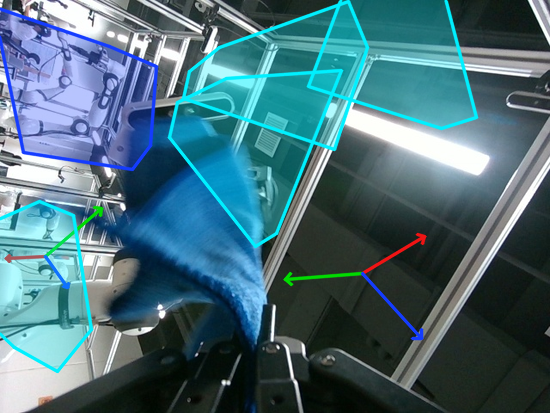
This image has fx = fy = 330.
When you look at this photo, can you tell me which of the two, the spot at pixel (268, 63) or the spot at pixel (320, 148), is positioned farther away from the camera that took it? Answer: spot at pixel (268, 63)
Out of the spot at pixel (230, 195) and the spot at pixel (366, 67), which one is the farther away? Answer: spot at pixel (366, 67)
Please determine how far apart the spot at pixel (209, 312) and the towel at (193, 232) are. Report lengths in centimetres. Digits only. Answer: 4.4
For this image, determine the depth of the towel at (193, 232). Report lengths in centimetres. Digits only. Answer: 18.5
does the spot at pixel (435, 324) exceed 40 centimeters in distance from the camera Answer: Yes
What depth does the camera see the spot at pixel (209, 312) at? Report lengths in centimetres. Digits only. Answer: 17.4
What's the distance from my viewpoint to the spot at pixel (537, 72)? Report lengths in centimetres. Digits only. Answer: 68.8
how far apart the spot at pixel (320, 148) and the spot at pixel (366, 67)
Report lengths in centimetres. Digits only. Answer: 25.7
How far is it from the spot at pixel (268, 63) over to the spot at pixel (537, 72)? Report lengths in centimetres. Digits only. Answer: 82.9
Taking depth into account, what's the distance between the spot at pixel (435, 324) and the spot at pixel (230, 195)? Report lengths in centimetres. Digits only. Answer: 75.5
